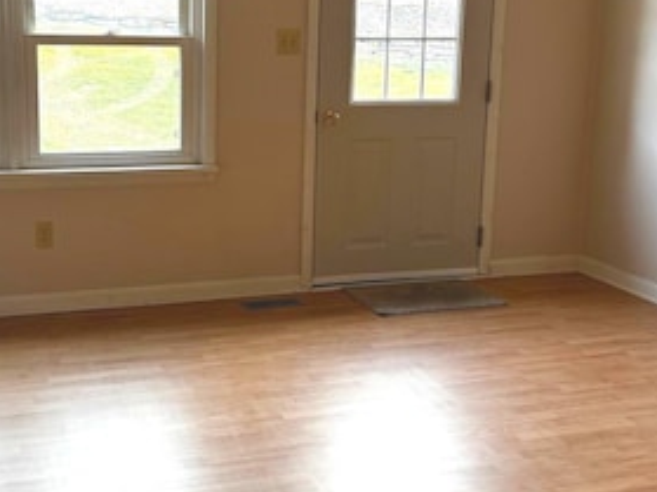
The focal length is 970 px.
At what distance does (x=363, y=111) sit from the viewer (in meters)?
4.80

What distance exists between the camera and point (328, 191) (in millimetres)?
4827

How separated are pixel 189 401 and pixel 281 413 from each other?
0.34m

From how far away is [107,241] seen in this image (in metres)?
4.46

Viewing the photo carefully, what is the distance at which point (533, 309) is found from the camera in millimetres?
4724

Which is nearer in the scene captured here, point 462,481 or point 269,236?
point 462,481

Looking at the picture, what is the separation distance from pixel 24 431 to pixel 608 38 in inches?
141

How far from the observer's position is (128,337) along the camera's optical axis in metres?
4.11

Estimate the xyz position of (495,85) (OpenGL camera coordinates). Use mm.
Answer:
(866, 836, -5017)

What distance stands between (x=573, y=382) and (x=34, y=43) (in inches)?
105

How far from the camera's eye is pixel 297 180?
475 centimetres

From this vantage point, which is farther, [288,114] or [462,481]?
[288,114]

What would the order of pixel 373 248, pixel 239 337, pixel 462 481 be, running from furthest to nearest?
pixel 373 248 > pixel 239 337 > pixel 462 481

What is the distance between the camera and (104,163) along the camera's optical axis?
441 centimetres

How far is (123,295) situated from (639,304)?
2.52 metres

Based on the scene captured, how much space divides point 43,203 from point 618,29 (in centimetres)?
303

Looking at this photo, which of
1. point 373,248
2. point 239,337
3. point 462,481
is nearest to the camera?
point 462,481

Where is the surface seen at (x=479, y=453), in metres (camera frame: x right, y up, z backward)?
(0.48, -0.66, -3.15)

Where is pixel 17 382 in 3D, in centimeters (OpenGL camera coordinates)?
(-116, -50, -358)

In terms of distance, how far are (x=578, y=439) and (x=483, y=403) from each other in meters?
0.39

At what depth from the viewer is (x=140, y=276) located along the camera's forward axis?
456 centimetres

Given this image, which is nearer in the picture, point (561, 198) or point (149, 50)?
point (149, 50)

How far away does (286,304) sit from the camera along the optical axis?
15.3 feet
